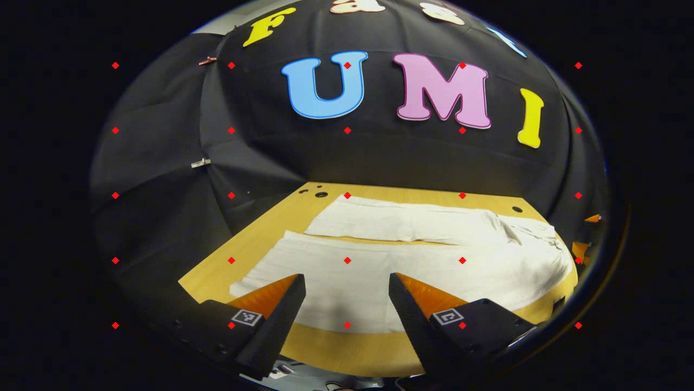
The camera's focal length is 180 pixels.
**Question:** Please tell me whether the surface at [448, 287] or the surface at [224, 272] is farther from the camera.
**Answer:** the surface at [224, 272]

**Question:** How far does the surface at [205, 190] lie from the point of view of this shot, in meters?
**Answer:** 0.643m

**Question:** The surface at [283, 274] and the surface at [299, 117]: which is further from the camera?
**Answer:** the surface at [299, 117]

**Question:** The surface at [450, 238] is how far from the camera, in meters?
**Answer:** 0.392m

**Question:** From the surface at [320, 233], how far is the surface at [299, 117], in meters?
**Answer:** 0.511m

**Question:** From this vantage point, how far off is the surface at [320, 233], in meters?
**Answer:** 0.465m

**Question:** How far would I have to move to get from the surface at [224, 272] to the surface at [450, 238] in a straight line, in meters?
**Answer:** 0.587m

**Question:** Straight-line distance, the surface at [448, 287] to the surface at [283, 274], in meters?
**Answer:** 0.342m

